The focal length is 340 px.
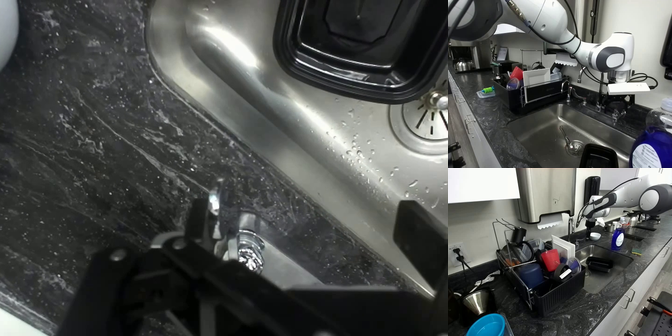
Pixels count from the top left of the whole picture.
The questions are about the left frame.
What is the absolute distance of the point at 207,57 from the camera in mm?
323

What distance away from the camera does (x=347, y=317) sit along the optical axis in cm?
8.3

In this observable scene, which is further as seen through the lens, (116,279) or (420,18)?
(420,18)

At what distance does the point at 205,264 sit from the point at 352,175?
1.058 feet

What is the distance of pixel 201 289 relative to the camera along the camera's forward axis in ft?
0.32

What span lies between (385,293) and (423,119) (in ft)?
1.11

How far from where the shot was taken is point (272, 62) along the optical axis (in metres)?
0.34

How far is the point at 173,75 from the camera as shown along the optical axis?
9.65 inches

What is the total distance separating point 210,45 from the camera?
32.3cm

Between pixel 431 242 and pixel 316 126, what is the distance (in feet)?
0.82

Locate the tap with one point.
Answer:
(250, 258)

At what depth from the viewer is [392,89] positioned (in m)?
0.31

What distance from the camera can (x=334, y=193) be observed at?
351 millimetres

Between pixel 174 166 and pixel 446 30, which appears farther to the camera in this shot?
pixel 446 30

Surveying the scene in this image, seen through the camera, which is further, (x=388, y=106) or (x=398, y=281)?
(x=388, y=106)

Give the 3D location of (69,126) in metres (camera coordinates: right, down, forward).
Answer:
(-0.112, -0.030, 0.257)

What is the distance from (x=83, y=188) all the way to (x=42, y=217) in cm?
4.0

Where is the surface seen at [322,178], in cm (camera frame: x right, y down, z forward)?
(9.9, 1.1, 33.8)
